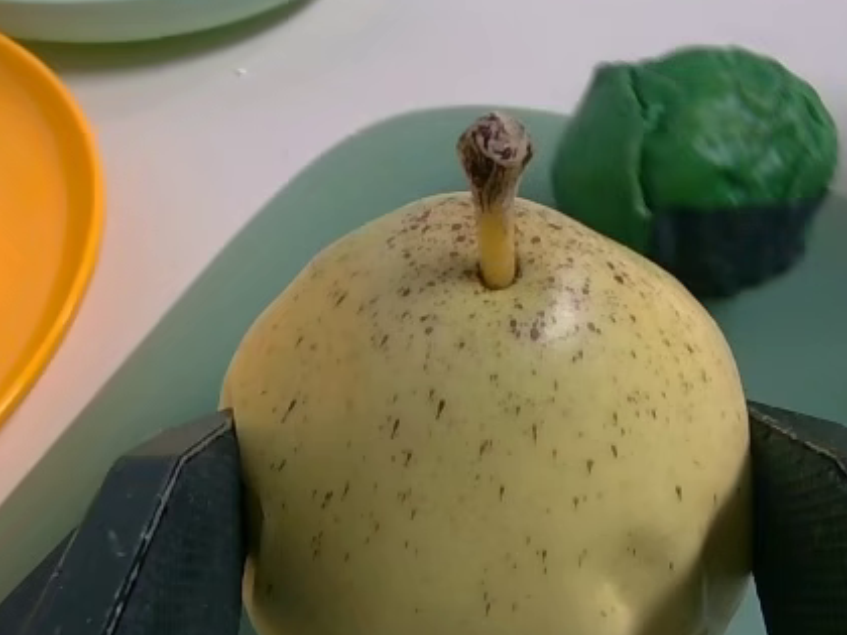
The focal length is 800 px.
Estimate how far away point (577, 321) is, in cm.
8.3
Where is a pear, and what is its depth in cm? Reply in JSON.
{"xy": [489, 490], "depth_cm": 7.7}
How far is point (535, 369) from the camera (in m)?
0.079
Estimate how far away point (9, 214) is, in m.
0.194
